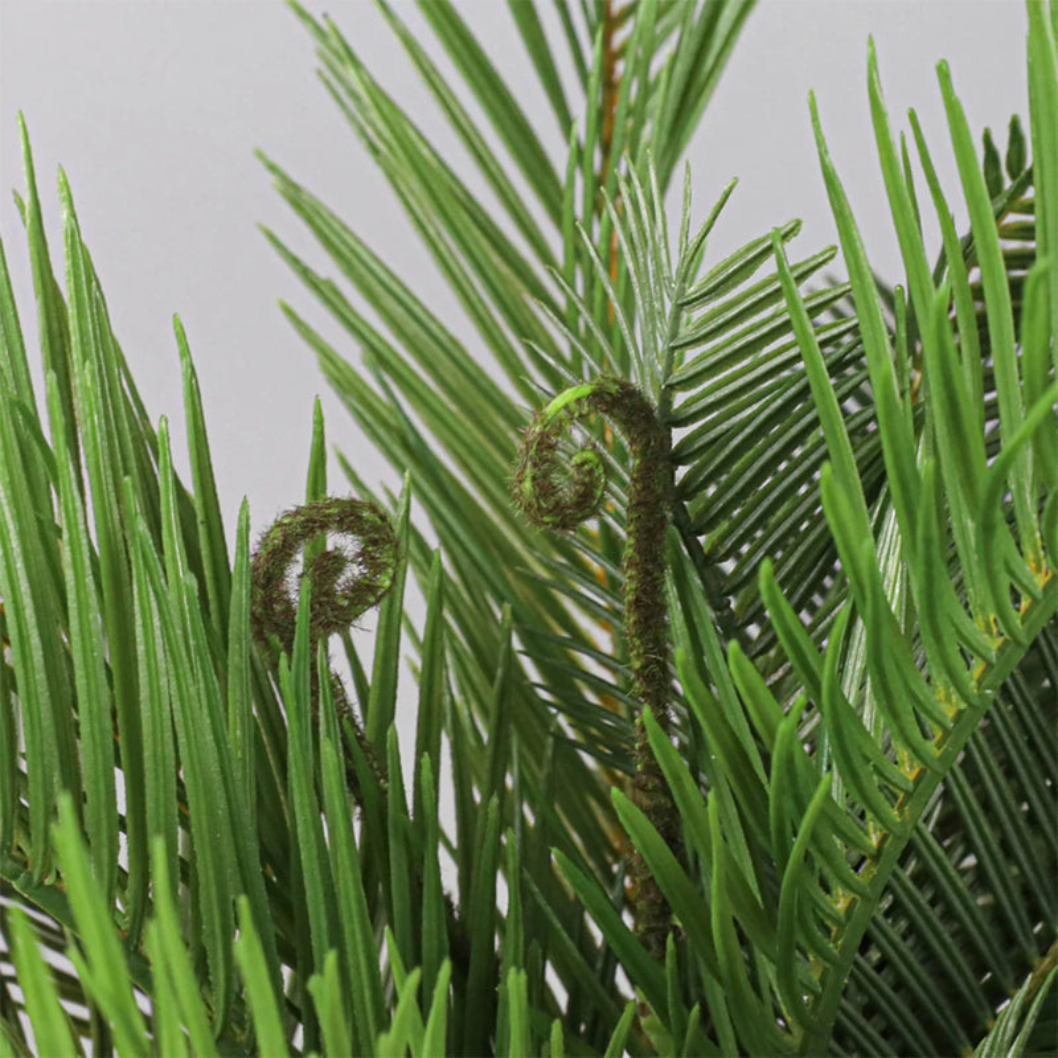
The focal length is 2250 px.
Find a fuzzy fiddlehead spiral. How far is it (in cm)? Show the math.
Pixel: (640, 569)
Endpoints: (589, 382), (660, 954)
Apparent span = √((660 − 589)² + (954 − 382)²) = 576 px
Actual span ≈ 14.0 cm
Distance from the camera = focal length × actual span ÷ apparent span = 2250 × 14.0 ÷ 576 = 54.7 cm
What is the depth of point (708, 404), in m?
0.579
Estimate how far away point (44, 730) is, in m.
0.522
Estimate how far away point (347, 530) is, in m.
0.575
